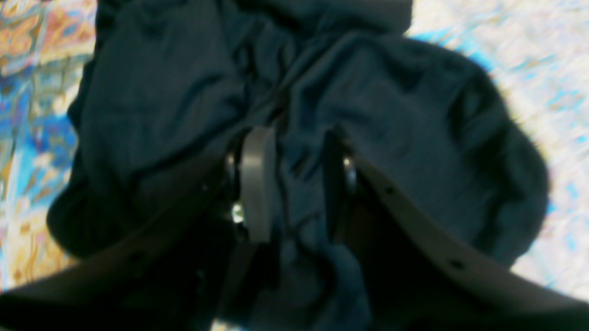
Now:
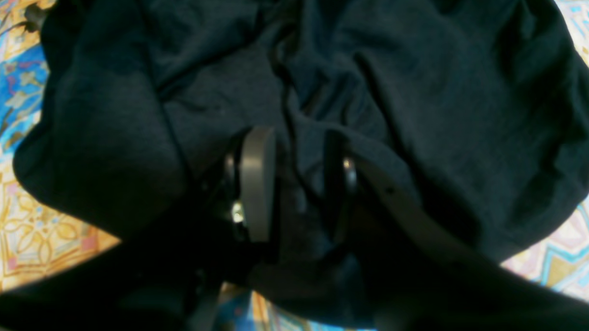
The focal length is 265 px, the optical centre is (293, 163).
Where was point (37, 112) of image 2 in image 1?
[67, 171]
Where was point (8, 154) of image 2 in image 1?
[37, 207]
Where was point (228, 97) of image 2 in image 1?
hidden
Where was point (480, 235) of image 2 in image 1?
hidden
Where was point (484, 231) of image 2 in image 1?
hidden
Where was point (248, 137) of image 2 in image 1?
on the gripper
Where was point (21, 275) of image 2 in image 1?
hidden
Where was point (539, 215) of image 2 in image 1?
hidden
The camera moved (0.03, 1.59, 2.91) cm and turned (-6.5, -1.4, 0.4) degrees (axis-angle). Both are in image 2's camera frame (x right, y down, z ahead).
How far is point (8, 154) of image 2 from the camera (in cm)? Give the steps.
Same point in image 1: (37, 207)
Lens distortion: too large to triangulate
Estimated depth ≈ 16.1 cm
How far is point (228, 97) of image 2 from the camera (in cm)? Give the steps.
Same point in image 1: hidden, so can't triangulate
Estimated depth ≈ 14.8 cm
